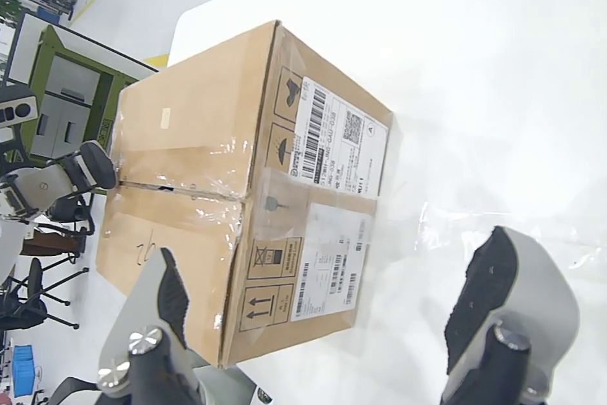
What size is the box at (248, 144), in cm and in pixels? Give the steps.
Physical span ≈ 23.0 cm
Edge pixels: (210, 362), (270, 23)
Apparent span = √((270 − 210)² + (362 − 23)²) = 344 px
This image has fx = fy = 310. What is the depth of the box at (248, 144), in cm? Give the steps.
Depth = focal length × physical span / apparent span = 310 × 23.0 / 344 = 20.7 cm
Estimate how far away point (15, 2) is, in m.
3.792
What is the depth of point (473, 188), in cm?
26.8
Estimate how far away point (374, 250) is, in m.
0.328
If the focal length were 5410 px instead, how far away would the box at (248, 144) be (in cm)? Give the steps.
Depth = focal length × physical span / apparent span = 5410 × 23.0 / 344 = 361.7 cm
